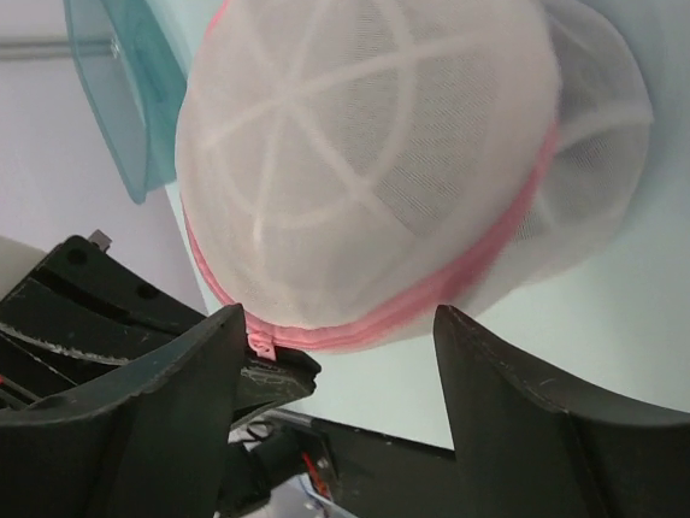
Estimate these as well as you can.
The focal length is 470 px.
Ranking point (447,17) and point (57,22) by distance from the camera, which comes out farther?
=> point (57,22)
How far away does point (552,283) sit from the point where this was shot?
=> about 27.0 cm
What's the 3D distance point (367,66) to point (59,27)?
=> about 88.7 cm
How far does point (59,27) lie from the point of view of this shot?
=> about 79.4 cm
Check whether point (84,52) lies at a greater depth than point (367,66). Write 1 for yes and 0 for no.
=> 1
